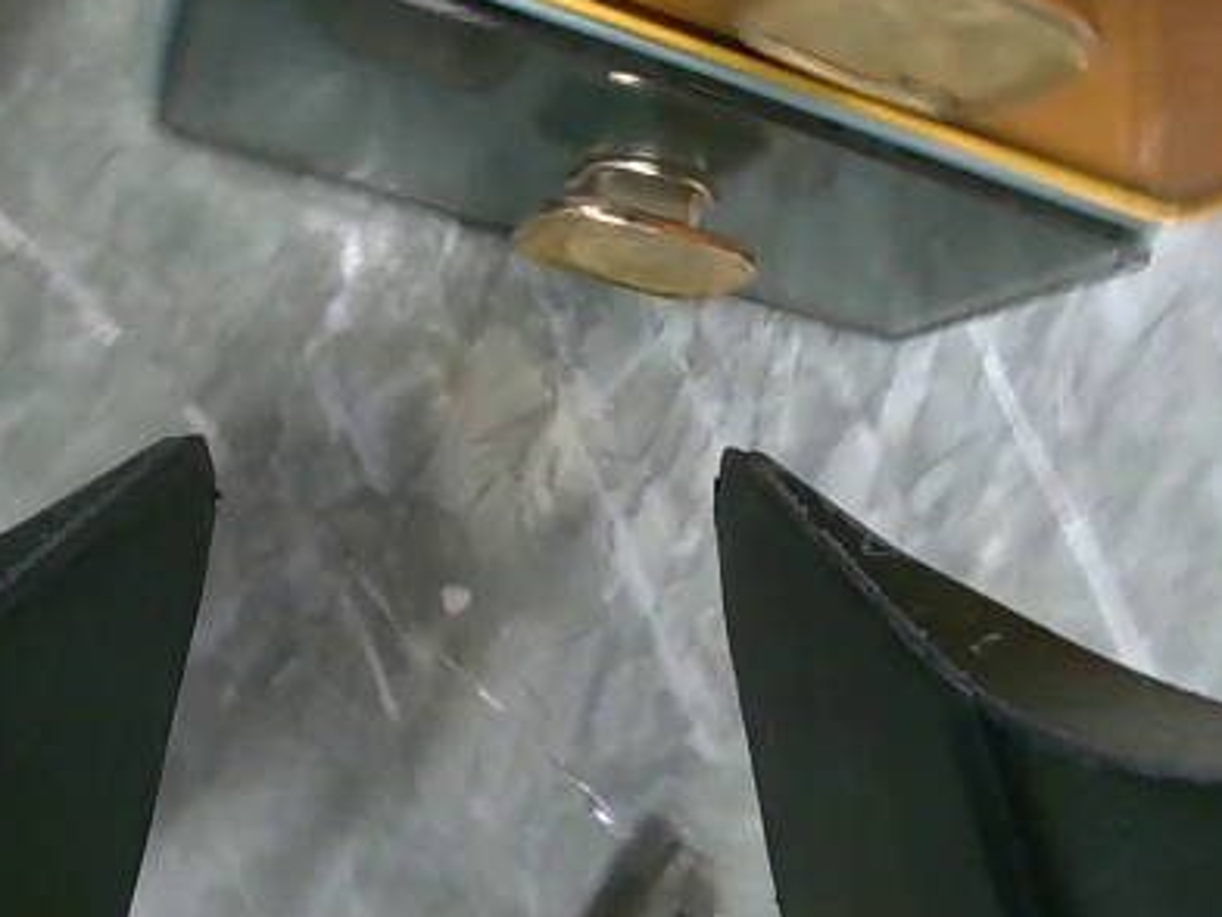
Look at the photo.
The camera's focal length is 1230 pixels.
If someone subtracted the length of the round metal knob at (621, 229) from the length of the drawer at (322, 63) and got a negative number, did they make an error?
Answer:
Yes
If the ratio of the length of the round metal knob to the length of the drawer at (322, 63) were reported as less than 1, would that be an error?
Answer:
No
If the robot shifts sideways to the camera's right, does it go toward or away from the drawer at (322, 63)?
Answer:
Away from
